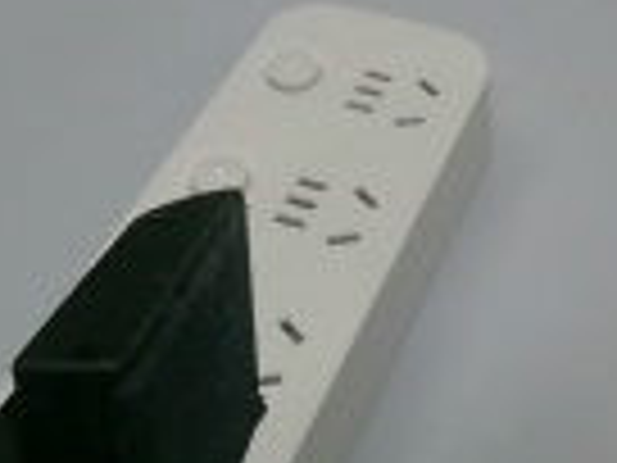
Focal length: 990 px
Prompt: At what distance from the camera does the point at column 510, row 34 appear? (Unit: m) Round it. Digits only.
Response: 0.33

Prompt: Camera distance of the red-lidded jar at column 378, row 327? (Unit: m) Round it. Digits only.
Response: red-lidded jar not found

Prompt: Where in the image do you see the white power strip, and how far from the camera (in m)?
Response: column 360, row 197, 0.25 m

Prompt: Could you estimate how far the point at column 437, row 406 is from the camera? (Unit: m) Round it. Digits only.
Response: 0.24

